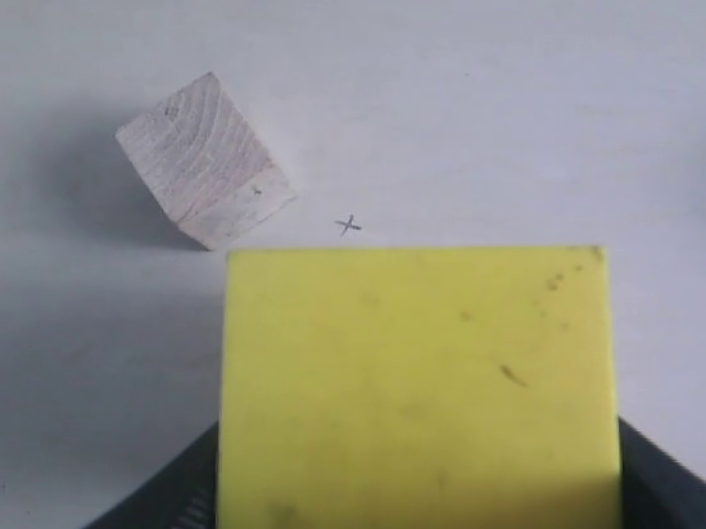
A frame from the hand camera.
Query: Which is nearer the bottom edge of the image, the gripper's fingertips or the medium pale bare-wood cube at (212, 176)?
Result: the gripper's fingertips
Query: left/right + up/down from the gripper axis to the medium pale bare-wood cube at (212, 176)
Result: 0.064m to the left, 0.033m up
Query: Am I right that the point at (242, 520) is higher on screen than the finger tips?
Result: no
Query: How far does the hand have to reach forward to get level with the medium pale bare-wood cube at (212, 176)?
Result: 0.105m
